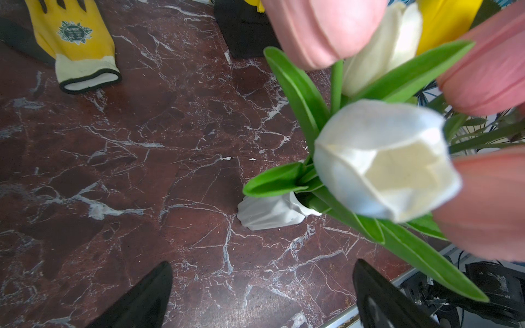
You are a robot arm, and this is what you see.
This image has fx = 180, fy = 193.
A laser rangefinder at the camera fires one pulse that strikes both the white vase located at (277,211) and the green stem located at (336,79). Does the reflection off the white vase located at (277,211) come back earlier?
No

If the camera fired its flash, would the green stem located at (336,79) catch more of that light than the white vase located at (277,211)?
Yes

